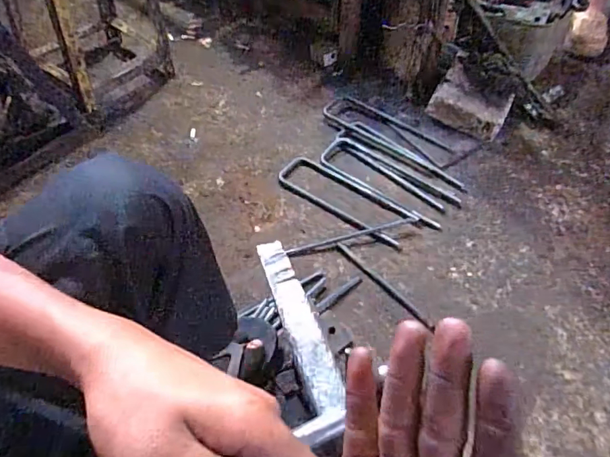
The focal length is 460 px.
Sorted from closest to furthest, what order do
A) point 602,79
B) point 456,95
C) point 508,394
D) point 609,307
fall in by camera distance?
point 508,394
point 609,307
point 456,95
point 602,79

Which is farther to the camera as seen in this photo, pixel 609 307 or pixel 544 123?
pixel 544 123

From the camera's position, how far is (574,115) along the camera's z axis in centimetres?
133.9

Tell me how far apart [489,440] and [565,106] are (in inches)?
55.95

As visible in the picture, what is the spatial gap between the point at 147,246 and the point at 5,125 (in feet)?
4.04

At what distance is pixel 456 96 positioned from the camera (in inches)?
49.67

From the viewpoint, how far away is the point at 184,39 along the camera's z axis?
1.65 m

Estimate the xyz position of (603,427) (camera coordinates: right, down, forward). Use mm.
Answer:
(538, 360, 834)

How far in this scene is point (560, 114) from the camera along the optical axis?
4.365 feet

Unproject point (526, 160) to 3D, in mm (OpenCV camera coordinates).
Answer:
(601, -185, 1252)

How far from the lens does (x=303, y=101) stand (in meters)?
1.41

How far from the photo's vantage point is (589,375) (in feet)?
2.93

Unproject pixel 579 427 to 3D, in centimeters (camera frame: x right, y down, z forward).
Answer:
(49.6, 35.9, 83.5)

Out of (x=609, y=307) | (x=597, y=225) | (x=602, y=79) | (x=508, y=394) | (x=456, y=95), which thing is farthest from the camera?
(x=602, y=79)

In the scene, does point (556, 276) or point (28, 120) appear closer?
point (556, 276)

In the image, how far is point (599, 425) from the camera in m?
0.83

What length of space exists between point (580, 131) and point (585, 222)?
0.33 metres

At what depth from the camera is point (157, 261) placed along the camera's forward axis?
0.36m

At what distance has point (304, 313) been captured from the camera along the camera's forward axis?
57.1 centimetres

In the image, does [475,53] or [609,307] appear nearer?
[609,307]

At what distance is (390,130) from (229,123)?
1.529 feet

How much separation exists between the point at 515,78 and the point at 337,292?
825 millimetres

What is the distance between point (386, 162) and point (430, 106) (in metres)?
0.21
